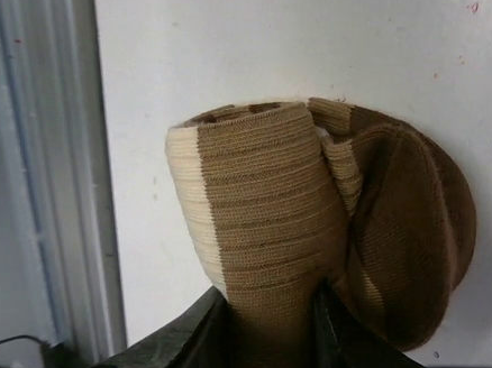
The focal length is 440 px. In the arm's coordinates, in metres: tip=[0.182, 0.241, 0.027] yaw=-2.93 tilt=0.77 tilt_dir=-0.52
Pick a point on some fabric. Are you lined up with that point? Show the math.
Fabric: at (300, 194)
Where the gripper would land if it went straight down: (306, 267)
Offset right in the image ≈ 0.019 m
Offset up in the image ≈ 0.040 m
Image right, in the arm's axes = (cos(yaw), sin(yaw)) = (cos(-2.93), sin(-2.93)) = (-0.978, -0.210)
Image up, in the arm's axes = (-sin(yaw), cos(yaw)) = (0.210, -0.978)
Move = offset right × image right + offset up × image up = 0.019 × (-0.978, -0.210) + 0.040 × (0.210, -0.978) = (-0.010, -0.043) m
Goal = tip + move = (0.182, 0.241) + (-0.010, -0.043) = (0.172, 0.198) m
Length of the move = √((-0.010)² + (-0.043)²) = 0.044 m
Lined up (within 0.02 m)? 0.044 ≥ 0.02, so no
